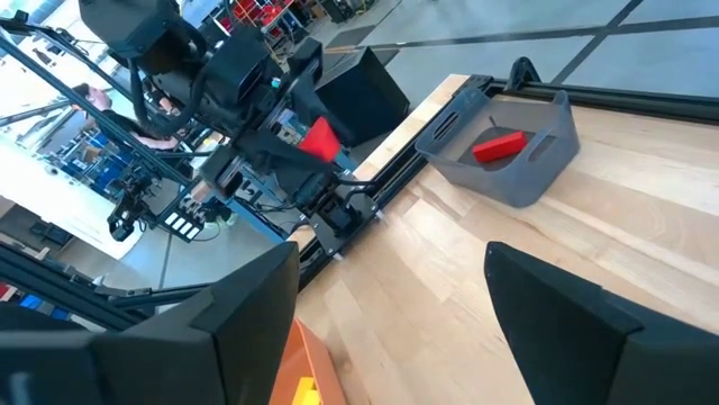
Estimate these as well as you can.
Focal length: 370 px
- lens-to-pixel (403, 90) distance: 3.0 m
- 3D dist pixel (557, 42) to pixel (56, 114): 5.3 m
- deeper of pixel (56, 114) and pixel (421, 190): Pixel (56, 114)
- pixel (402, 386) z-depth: 0.4 m
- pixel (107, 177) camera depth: 4.6 m
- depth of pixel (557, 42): 2.1 m
